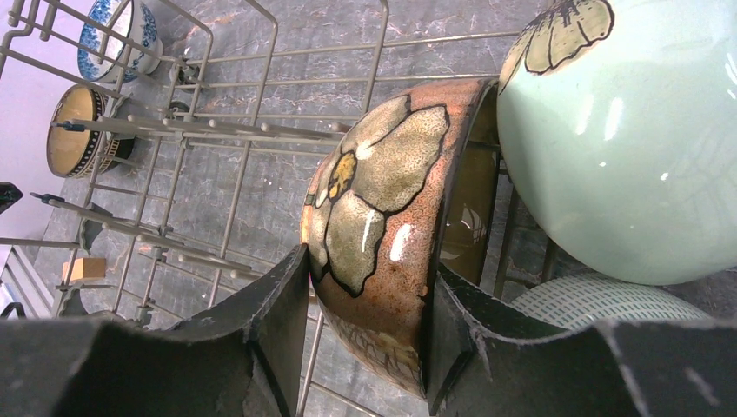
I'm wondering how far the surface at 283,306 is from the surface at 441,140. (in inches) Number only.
2.4
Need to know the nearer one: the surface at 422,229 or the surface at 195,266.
surface at 422,229
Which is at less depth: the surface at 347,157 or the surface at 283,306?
surface at 283,306
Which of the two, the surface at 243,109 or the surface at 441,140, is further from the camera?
surface at 243,109
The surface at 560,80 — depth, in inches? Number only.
4.2
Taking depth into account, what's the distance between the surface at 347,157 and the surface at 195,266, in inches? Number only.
12.4
